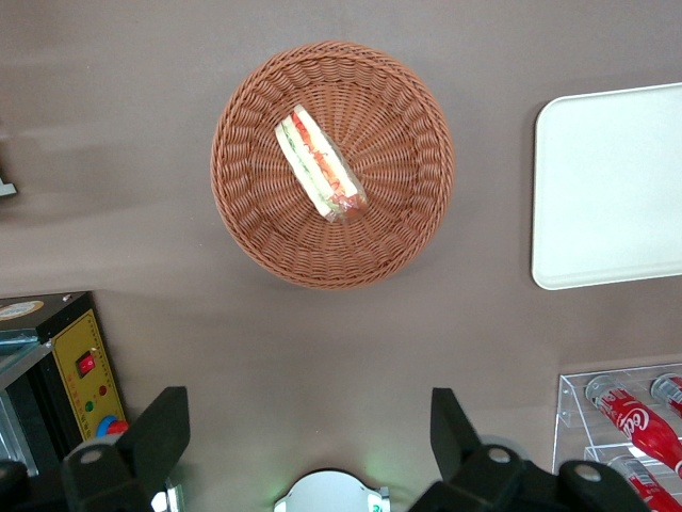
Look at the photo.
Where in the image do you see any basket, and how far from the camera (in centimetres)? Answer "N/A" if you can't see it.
<333, 257>, 56.7 cm

